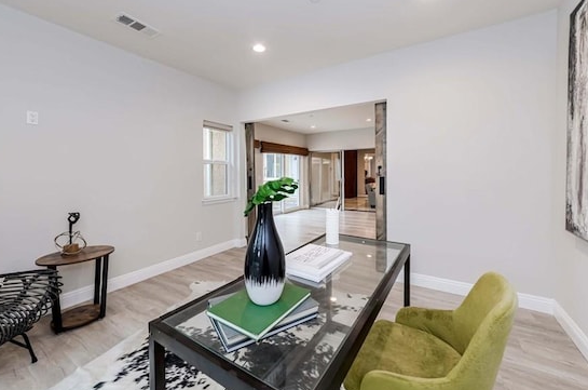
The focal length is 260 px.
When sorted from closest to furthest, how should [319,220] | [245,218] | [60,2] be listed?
1. [60,2]
2. [245,218]
3. [319,220]

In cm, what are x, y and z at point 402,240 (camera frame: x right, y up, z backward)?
(121, -49, -288)

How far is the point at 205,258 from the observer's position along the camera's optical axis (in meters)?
3.78

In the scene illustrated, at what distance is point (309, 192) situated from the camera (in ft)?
28.8

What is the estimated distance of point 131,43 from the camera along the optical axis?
2.61 metres

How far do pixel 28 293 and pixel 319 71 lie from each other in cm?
346

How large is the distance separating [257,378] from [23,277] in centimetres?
209

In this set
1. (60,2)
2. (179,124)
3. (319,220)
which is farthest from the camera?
(319,220)

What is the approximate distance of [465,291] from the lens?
260cm

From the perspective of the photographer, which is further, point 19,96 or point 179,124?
point 179,124

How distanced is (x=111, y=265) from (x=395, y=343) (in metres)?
2.87

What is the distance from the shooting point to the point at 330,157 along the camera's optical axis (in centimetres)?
989

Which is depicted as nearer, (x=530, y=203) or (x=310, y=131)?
(x=530, y=203)

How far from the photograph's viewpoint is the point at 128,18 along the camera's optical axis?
2189 mm

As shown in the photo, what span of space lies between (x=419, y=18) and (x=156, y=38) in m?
2.49

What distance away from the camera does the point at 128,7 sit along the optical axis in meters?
2.03

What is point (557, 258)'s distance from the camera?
2145 millimetres

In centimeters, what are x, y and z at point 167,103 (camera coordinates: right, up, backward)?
(-159, 116, -322)

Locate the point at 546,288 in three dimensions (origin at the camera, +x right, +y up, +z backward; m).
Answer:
(2.21, -0.81, -2.27)

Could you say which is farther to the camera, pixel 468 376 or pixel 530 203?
pixel 530 203

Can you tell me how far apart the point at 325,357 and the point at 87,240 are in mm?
2762

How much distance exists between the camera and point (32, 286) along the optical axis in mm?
1787

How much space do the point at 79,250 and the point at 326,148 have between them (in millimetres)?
6644
